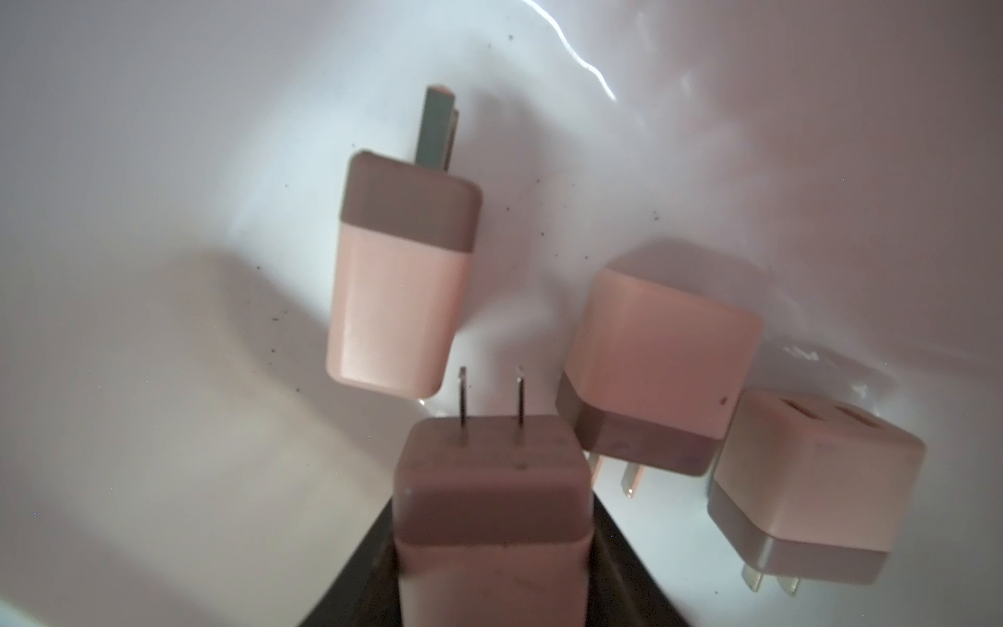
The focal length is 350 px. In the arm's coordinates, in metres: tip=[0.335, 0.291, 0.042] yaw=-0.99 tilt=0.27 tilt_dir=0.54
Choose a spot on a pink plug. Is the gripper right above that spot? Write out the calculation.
Pink plug: pixel (488, 489)
Where the gripper would land: (496, 508)
Error right in the picture ≈ -0.003 m
Error up in the picture ≈ 0.021 m
Picture right, in the arm's axes = (cos(yaw), sin(yaw)) = (cos(-0.99), sin(-0.99)) = (0.549, -0.836)
Picture up, in the arm's axes = (-sin(yaw), cos(yaw)) = (0.836, 0.549)
Move = error right × picture right + error up × picture up = -0.003 × (0.549, -0.836) + 0.021 × (0.836, 0.549) = (0.016, 0.014) m
Goal = tip + move = (0.335, 0.291) + (0.016, 0.014) = (0.351, 0.305) m
Distance to move = √(0.016² + 0.014²) = 0.021 m
Lined up (within 0.02 m)? 0.021 ≥ 0.02, so no
